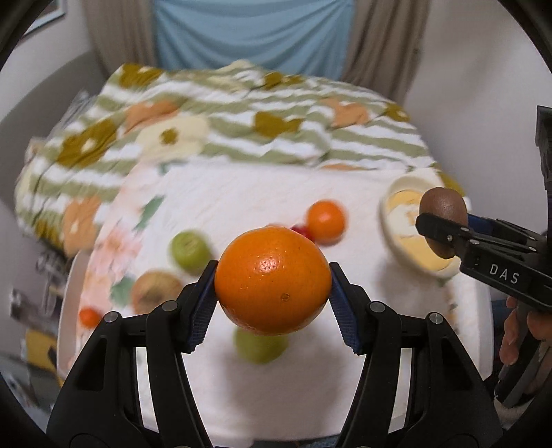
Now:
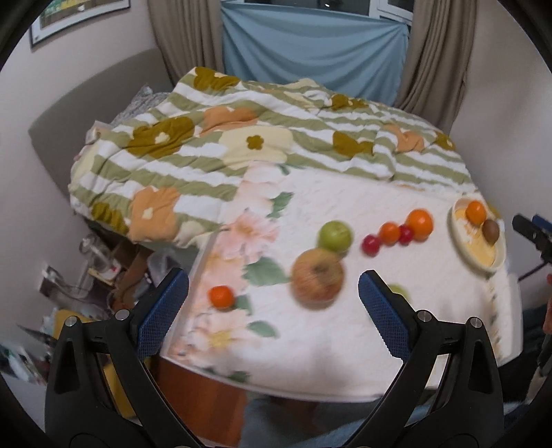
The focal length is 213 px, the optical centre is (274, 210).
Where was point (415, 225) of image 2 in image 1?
[315, 223]
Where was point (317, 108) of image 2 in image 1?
[246, 90]
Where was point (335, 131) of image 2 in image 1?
[258, 112]
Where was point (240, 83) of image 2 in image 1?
[164, 75]
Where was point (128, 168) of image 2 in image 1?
[59, 182]
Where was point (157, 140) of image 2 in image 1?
[84, 149]
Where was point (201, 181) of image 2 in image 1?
[117, 187]
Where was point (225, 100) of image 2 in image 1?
[147, 96]
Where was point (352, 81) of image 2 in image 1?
[292, 57]
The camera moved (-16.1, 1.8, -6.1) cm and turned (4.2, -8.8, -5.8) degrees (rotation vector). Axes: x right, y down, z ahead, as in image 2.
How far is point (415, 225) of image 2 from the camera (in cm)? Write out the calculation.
In image 1: (315, 223)
Lens distortion: too large to triangulate
Depth by eye ~ 31.5 cm
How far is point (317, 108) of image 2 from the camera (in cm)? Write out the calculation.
In image 1: (246, 90)
Lens distortion: too large to triangulate
Depth by eye ~ 101.2 cm
